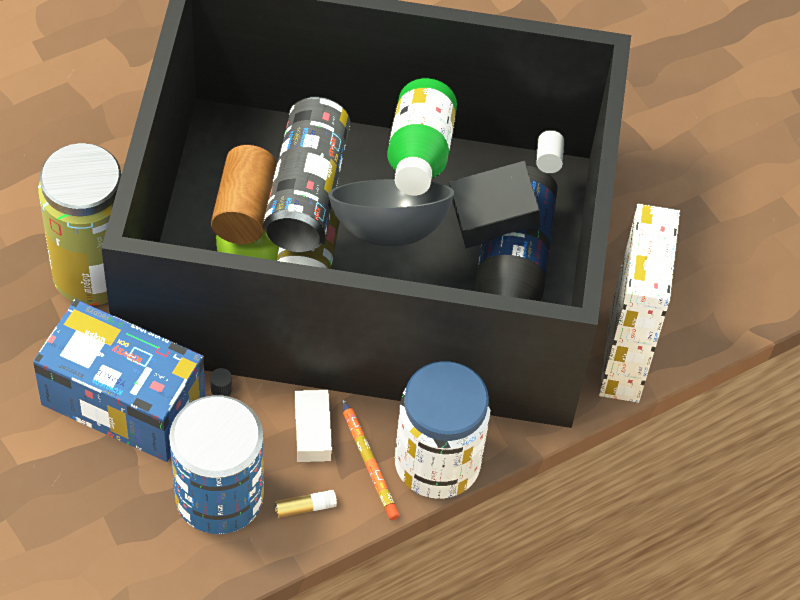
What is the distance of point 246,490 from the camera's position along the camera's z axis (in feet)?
5.492

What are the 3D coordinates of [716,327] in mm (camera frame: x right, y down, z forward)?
(282, 24, 1859)

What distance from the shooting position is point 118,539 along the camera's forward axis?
171.9cm

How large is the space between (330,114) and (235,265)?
0.619 feet

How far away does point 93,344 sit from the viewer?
1.729 metres

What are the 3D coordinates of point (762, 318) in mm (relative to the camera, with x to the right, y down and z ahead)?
(324, 17, 1866)

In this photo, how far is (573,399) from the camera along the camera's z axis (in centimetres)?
175.6

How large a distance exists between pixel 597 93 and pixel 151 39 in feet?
1.445

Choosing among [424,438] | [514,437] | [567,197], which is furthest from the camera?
[567,197]

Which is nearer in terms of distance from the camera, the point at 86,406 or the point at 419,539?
the point at 86,406

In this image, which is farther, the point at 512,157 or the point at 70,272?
the point at 512,157

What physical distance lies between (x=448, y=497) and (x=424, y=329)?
0.497ft

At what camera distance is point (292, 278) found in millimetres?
1663

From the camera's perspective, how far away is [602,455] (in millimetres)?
2804

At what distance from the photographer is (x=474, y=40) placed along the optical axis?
1829 mm

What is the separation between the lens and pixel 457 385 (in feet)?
5.513

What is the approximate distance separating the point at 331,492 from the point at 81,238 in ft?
0.975
